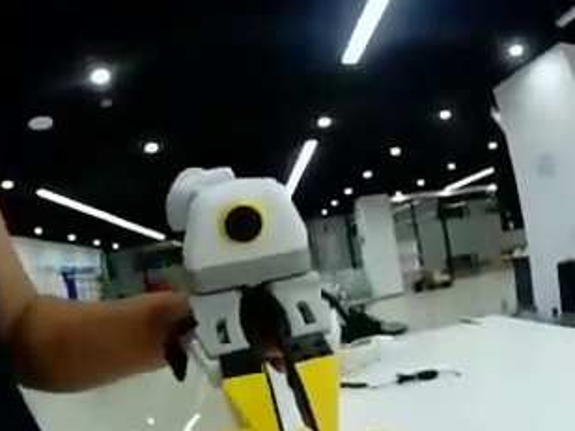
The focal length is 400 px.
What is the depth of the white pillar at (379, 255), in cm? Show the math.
True span ≈ 156.5 cm
Edge pixels: (370, 196), (386, 295)
Apparent span = √((386 - 370)² + (295 - 196)²) = 100 px
Distance = focal length · true span / apparent span = 400 · 156.5 / 100 = 626.0 cm
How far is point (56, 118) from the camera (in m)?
2.954
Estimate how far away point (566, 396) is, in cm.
80.2
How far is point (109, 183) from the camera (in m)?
4.663
